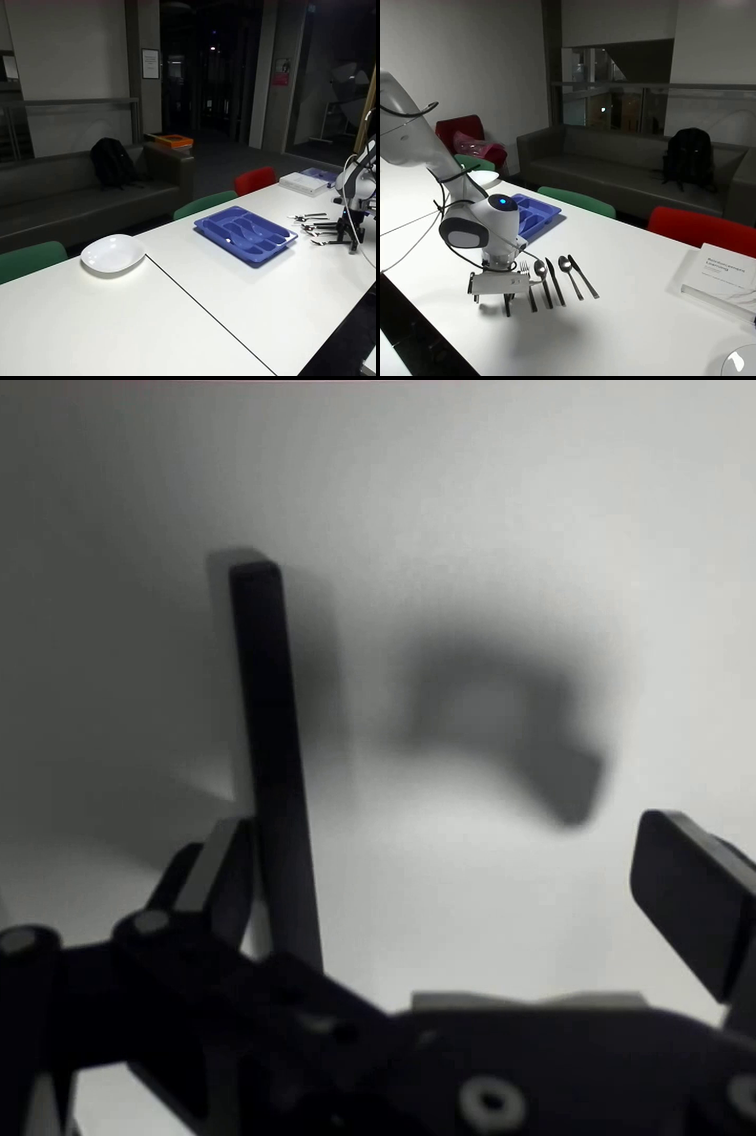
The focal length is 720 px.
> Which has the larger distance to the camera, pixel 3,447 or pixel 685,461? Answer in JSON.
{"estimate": "pixel 685,461"}
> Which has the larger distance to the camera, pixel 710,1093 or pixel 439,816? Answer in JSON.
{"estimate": "pixel 439,816"}
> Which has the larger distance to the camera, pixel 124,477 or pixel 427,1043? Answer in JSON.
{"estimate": "pixel 124,477"}
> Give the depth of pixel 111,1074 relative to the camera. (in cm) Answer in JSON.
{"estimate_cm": 17.2}
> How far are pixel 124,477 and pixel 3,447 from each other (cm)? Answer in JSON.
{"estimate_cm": 1.9}
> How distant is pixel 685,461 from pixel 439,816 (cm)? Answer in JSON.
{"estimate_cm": 8.5}
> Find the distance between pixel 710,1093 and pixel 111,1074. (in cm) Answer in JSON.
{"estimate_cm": 14.5}
